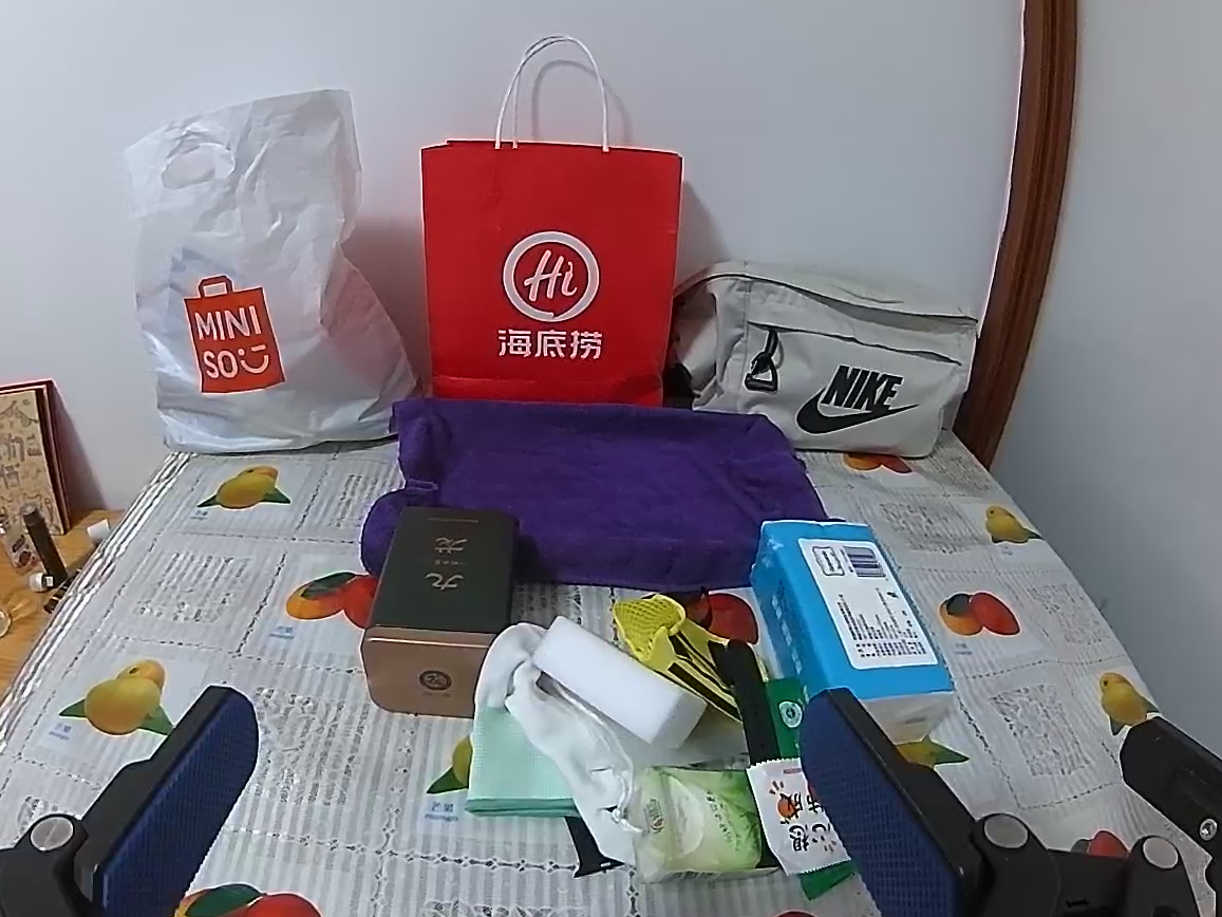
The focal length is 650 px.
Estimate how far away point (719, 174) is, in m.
0.618
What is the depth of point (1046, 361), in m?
0.633
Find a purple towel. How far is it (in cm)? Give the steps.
Pixel: (625, 496)
Endpoints: (405, 482), (822, 509)
Span in pixels = sqrt((822 - 405)**2 + (509 - 482)**2) = 418 px
True span ~ 33.7 cm
Distance = focal length * true span / span in pixels = 650 * 33.7 / 418 = 52.4 cm
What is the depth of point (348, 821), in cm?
30.1
